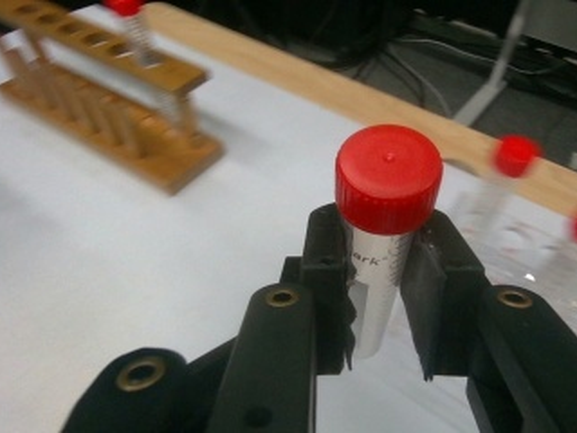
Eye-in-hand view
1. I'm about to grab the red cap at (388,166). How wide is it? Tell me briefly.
About 1.8 centimetres, judging by the image.
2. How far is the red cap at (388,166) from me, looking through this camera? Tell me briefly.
Estimated at 6.8 centimetres.
